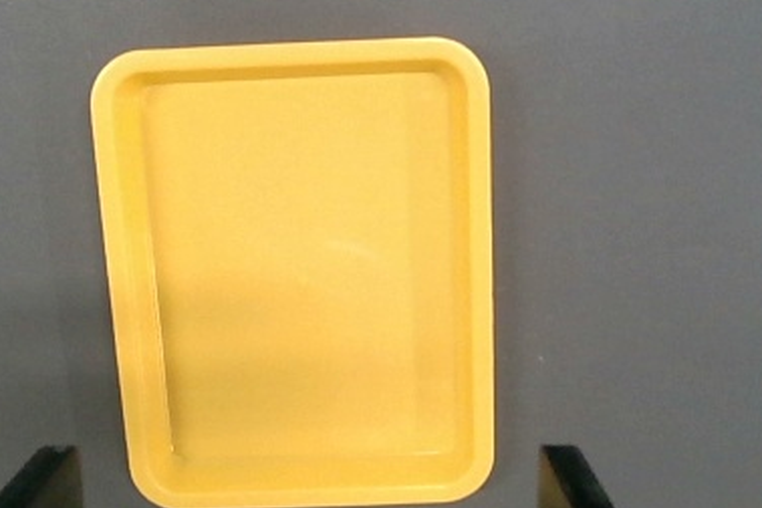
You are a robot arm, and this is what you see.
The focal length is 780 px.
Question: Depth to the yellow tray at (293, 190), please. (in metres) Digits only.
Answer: 0.556

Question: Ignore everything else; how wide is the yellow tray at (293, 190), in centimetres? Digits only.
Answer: 26.4

